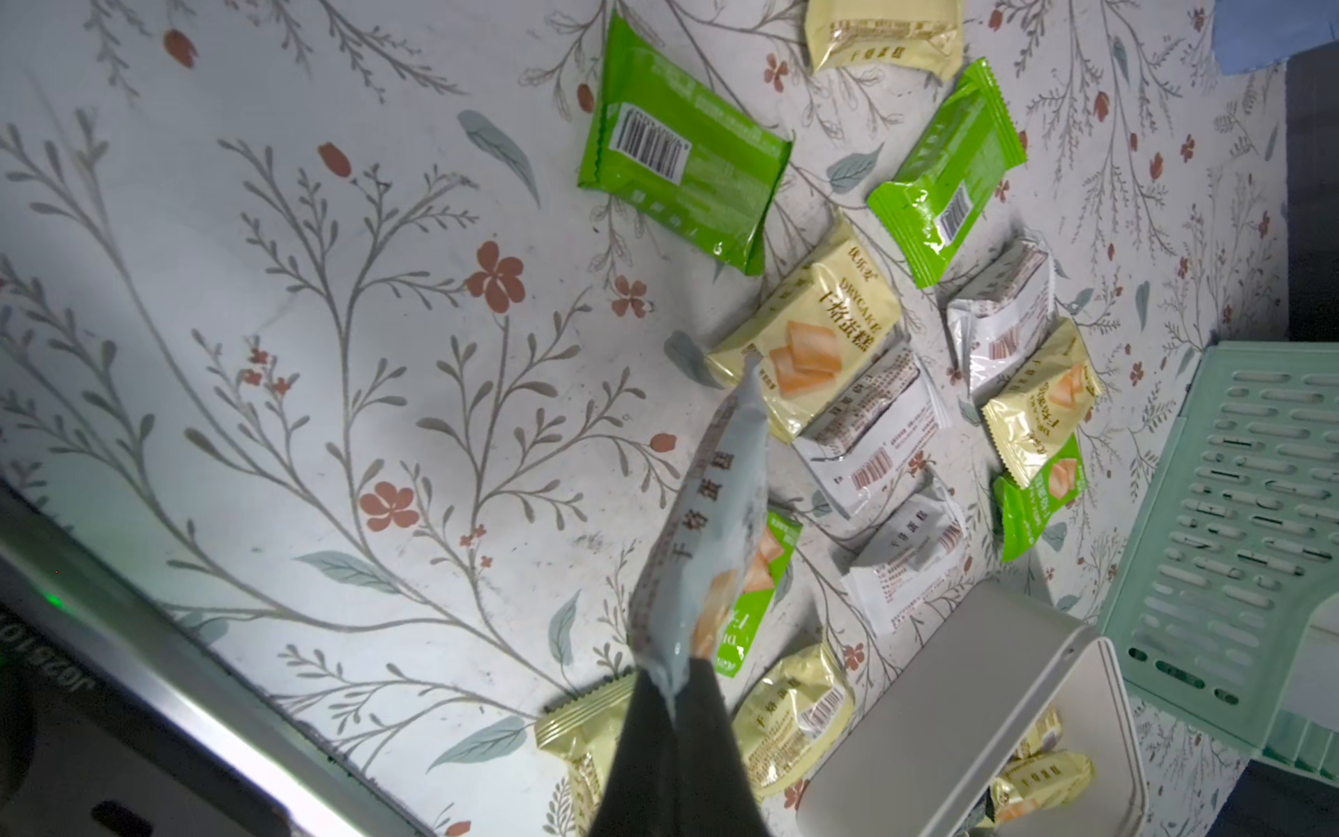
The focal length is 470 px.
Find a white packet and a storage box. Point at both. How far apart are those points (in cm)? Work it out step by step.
White packet: pixel (913, 550), depth ≈ 23.7 cm
Storage box: pixel (1011, 655), depth ≈ 25.2 cm
Gap across the image ≈ 8.3 cm
Depth gap = 25.2 - 23.7 = 1.5 cm
Straight-line distance = √(gap across the image² + depth gap²) = √(8.3² + 1.5²) = 8.4 cm
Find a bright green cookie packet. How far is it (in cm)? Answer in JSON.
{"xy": [1029, 503], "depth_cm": 27.5}
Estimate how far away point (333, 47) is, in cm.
13.1
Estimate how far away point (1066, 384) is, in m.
0.270
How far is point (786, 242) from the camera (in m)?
0.201
